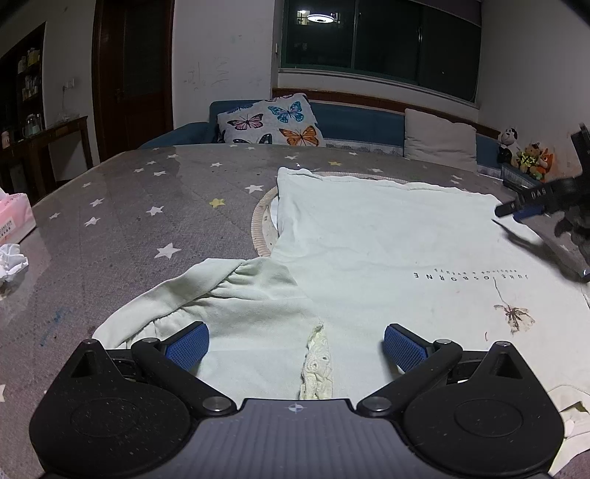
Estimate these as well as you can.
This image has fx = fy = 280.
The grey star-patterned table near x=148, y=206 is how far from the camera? Roughly 30.0 cm.
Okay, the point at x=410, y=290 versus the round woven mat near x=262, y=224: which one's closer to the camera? The point at x=410, y=290.
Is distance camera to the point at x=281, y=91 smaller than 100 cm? Nope.
